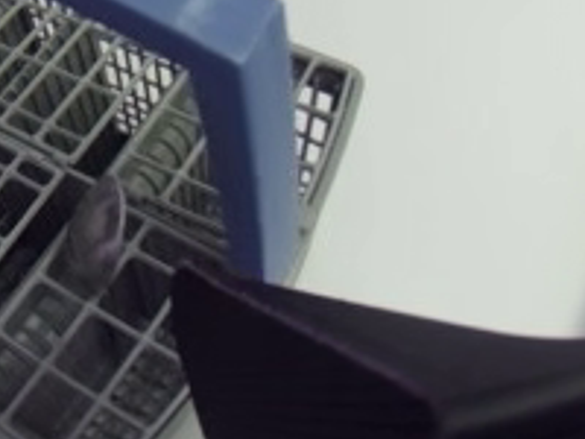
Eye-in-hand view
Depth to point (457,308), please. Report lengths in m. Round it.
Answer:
~0.30 metres
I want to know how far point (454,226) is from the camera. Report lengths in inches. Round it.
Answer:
~13 inches
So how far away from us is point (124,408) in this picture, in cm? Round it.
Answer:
~16 centimetres
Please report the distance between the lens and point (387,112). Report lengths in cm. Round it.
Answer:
~35 centimetres
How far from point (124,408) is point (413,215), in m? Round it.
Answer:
~0.20 metres
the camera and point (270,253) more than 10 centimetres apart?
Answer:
yes
